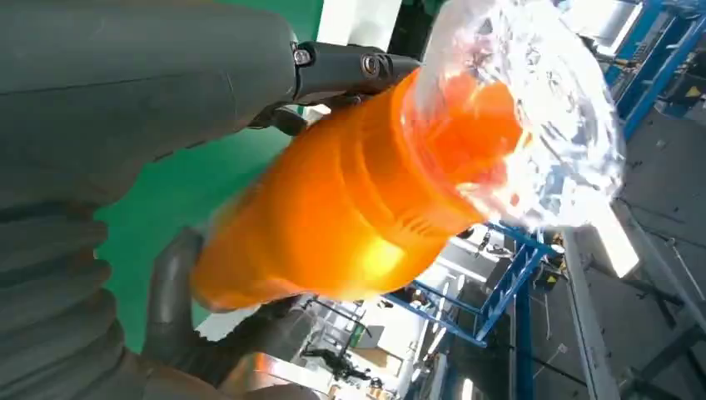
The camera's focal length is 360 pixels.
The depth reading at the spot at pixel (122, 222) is 46.3 centimetres.
